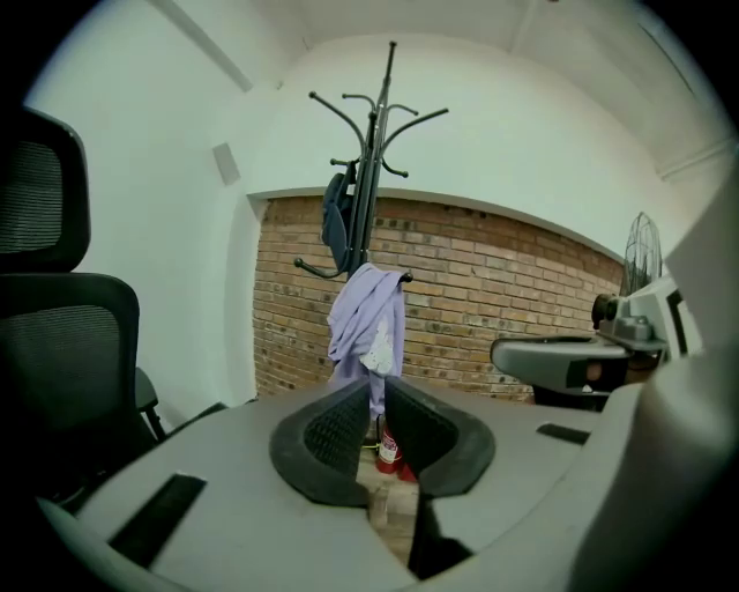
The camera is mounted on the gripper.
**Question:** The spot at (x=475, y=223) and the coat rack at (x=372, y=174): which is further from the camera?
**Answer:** The spot at (x=475, y=223)

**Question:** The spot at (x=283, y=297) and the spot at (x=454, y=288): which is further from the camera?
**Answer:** The spot at (x=283, y=297)

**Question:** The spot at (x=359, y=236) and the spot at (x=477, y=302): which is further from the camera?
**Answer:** The spot at (x=477, y=302)

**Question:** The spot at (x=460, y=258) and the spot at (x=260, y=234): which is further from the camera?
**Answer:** The spot at (x=260, y=234)

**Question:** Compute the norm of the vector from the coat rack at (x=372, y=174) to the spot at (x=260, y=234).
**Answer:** 872 mm

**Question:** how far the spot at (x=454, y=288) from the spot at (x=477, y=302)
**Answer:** 133 mm

